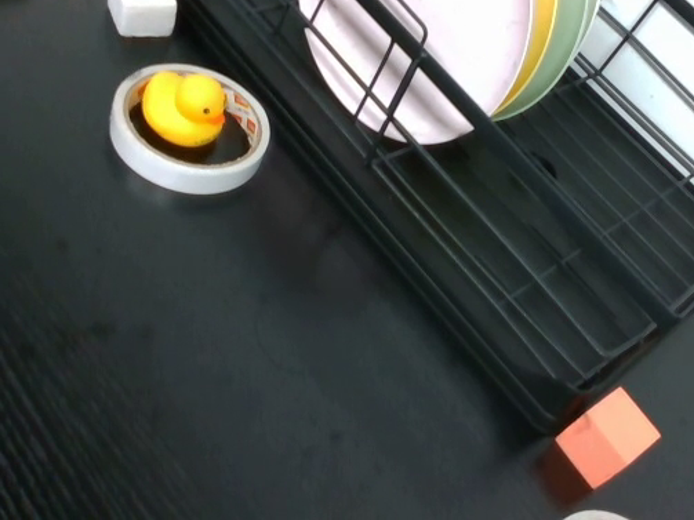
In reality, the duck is 1.8 in wide.
